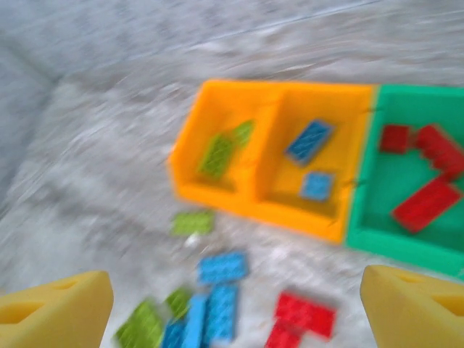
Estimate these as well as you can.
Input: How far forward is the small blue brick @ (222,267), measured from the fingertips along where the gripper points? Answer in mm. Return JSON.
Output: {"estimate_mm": 211}
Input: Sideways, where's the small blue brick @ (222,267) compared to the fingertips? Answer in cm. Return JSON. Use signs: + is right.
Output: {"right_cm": -1.3}
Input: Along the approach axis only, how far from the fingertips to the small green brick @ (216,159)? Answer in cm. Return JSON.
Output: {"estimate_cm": 33.5}
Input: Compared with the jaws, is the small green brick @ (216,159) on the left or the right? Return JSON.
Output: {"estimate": "left"}
